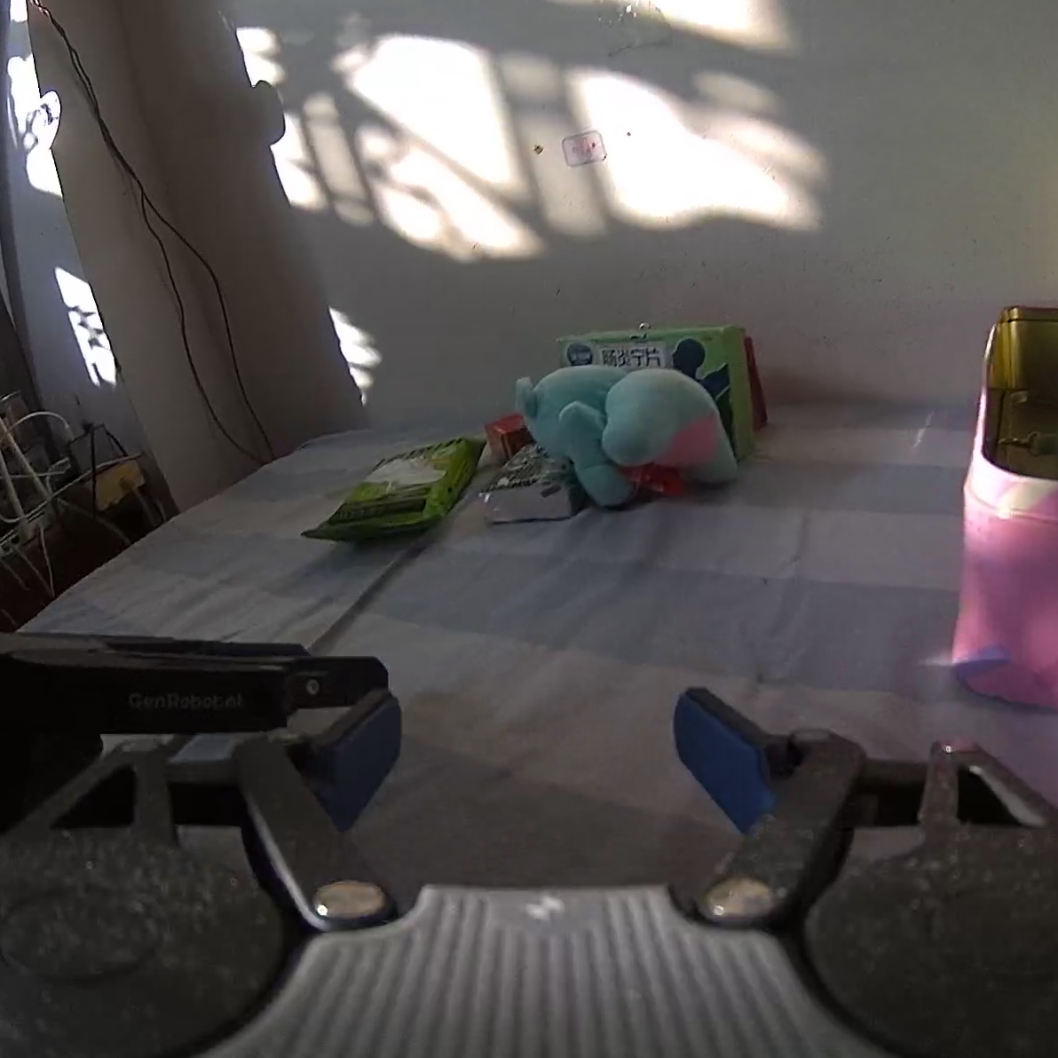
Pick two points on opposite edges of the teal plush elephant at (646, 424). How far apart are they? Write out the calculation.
True size ≈ 9.4 cm
Opposite edges: (542, 447), (717, 409)
Size in the image = sqrt((717 - 542)^2 + (447 - 409)^2) = 179 px
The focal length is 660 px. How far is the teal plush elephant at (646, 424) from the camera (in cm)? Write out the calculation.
Distance = focal length * true size / size in the image = 660 * 9.4 / 179 = 34.7 cm
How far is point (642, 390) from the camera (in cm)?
30.7
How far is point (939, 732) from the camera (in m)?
0.163
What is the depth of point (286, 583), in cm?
38.6
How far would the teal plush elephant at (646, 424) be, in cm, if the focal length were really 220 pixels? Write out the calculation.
Distance = focal length * true size / size in the image = 220 * 9.4 / 179 = 11.6 cm
